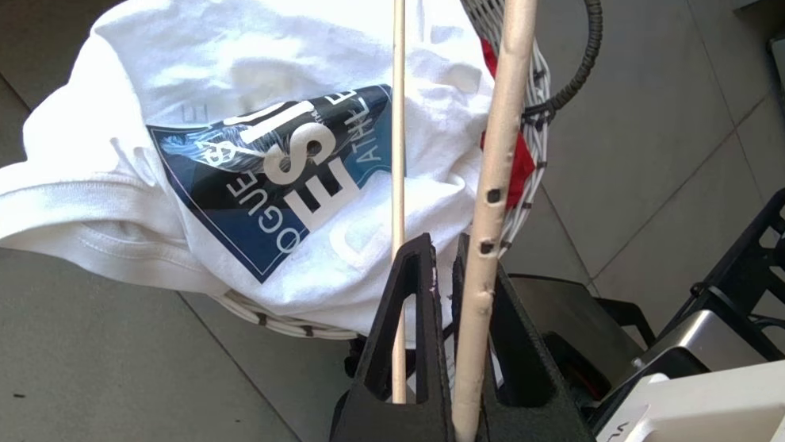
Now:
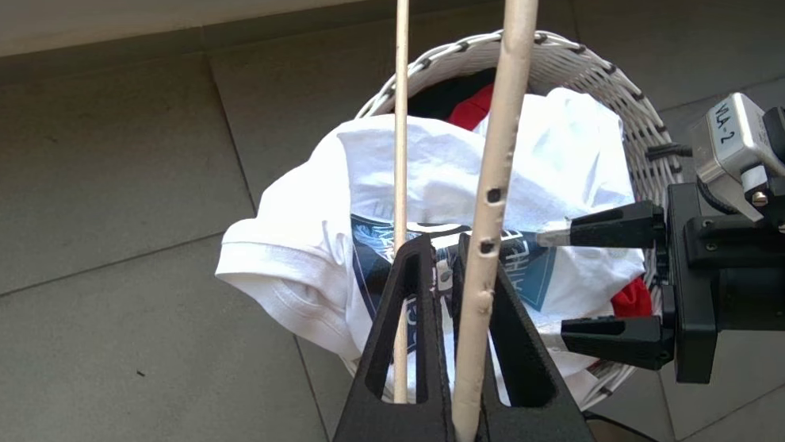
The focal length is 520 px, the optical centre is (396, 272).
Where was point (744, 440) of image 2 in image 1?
[649, 258]
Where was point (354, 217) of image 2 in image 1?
[157, 128]
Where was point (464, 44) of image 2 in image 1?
out of view
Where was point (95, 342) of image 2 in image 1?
out of view
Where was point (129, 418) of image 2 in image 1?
out of view
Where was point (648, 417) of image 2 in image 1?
[560, 265]
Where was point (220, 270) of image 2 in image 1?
out of view
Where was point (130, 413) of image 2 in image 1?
[24, 440]
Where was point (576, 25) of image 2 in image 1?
out of view
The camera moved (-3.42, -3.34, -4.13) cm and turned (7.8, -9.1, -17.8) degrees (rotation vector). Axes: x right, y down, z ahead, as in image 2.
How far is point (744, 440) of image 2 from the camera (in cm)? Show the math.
Same point in image 1: (649, 258)
Lens distortion: small
Without the rotation = (649, 258) rotated by (-7.8, 9.1, 17.8) degrees = (744, 431)
Parallax in y = 431 - 440 = -9 px, too small to triangulate
Depth ~ 100.5 cm
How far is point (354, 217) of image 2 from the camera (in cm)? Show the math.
Same point in image 1: (157, 128)
Lens distortion: small
Without the rotation = (157, 128) rotated by (-7.8, 9.1, 17.8) degrees = (295, 158)
Parallax in x = 295 - 354 = -59 px
Pixels from centre = 295 - 396 = -101 px
Depth = (focal length * move right - pixels from centre * move ahead) / parallax = (520 * (-3.42) - (-101) * (-4.13)) / (-59) = (-1778.4 - 417.13) / (-59) = -2195.53 / (-59) = 37.2 cm
